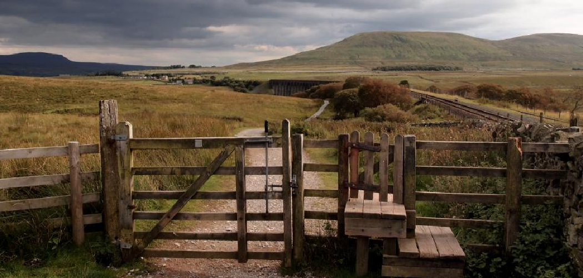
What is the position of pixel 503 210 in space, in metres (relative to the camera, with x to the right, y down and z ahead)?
(3.30, 1.11, 7.11)

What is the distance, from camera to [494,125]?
1595cm

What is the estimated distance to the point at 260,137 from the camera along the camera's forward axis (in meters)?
6.92

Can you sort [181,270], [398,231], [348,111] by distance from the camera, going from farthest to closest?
[348,111]
[181,270]
[398,231]

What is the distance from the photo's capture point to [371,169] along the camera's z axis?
6.61m

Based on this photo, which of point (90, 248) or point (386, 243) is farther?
point (90, 248)

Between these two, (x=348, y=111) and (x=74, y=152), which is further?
(x=348, y=111)

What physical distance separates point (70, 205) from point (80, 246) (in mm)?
676

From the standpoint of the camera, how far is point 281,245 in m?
8.20

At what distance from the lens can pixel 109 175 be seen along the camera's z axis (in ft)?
23.6

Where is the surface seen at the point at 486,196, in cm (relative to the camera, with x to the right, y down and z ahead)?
(280, 82, 654)

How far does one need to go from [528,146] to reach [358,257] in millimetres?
2868

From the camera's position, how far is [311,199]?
37.1 ft

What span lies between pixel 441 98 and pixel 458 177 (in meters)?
44.3

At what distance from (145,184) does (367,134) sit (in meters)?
5.59

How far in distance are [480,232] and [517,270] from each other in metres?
1.13

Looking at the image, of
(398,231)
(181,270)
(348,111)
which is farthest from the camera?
(348,111)

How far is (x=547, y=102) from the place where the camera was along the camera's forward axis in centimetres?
4669

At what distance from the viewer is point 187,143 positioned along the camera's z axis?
7.02 meters

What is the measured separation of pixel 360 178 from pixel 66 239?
16.0ft

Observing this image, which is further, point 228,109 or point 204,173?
point 228,109

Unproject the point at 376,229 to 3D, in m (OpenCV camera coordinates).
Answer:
(1.12, 1.20, 6.05)

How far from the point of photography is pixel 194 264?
737cm
